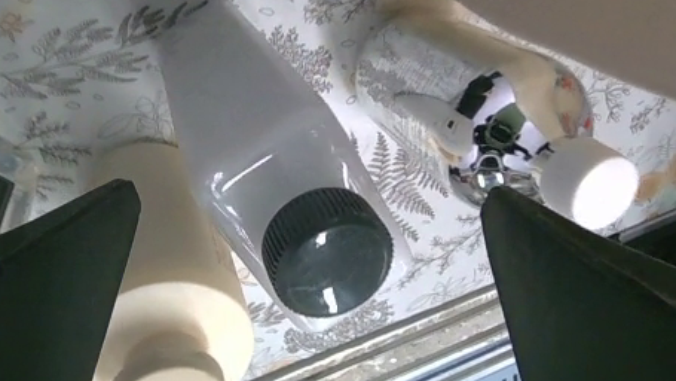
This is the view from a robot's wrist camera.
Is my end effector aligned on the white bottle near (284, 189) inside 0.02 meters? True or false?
true
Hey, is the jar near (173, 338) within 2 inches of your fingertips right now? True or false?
false
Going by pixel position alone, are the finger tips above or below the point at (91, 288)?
above
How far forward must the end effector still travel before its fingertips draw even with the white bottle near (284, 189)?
about 0.7 centimeters
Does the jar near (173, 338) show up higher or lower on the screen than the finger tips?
lower
